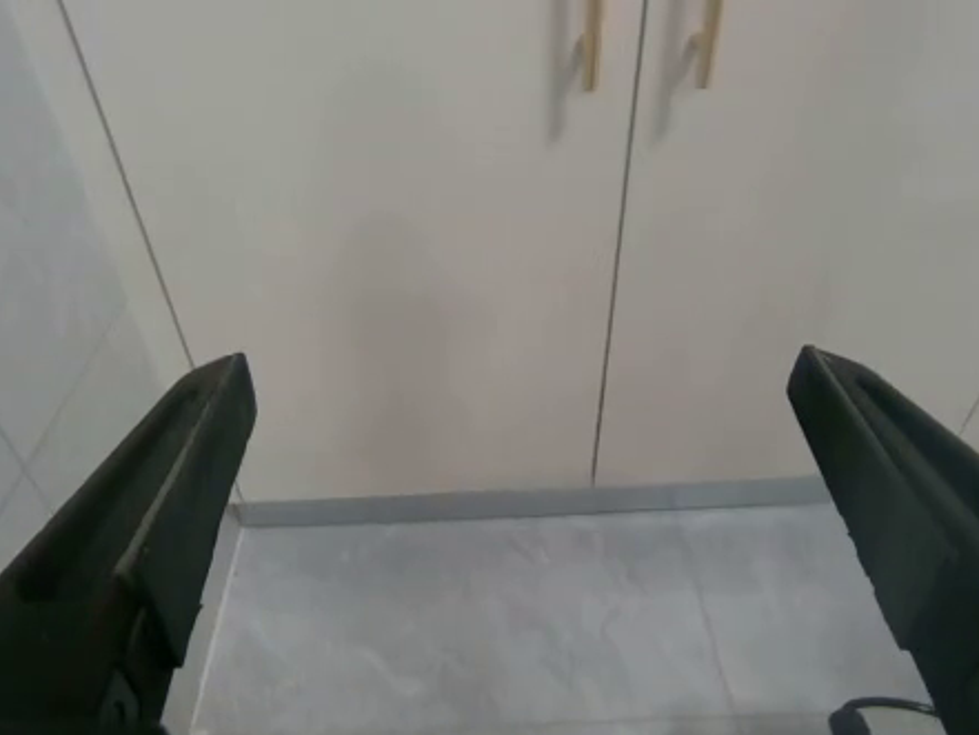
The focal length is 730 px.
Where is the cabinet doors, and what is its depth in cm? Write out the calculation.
Pixel: (431, 200)
Endpoints: (163, 249), (613, 249)
Size in pixels = 613 - 163 = 450 px
Physical size: about 38.4 cm
Depth = focal length * physical size / size in pixels = 730 * 38.4 / 450 = 62.3 cm
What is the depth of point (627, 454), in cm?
79.8
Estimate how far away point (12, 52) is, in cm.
48.3
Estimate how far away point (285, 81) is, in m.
0.52
